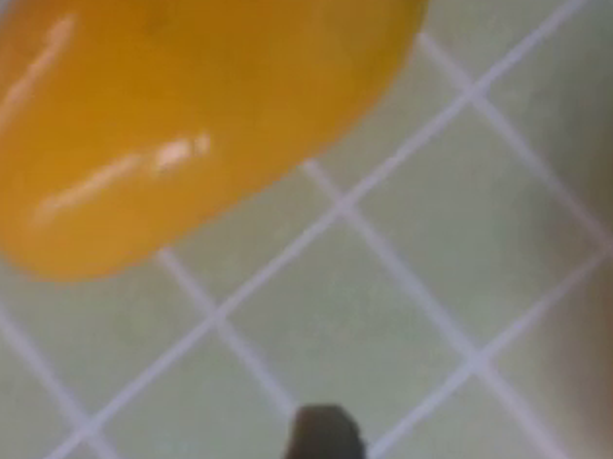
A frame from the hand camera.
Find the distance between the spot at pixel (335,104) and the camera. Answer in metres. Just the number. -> 0.242
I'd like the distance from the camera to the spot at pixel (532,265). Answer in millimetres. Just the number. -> 274
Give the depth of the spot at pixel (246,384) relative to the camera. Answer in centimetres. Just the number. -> 27.4
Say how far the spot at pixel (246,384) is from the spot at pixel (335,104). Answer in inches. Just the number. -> 2.9
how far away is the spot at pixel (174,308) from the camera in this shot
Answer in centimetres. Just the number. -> 27.7
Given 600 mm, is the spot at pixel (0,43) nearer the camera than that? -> yes
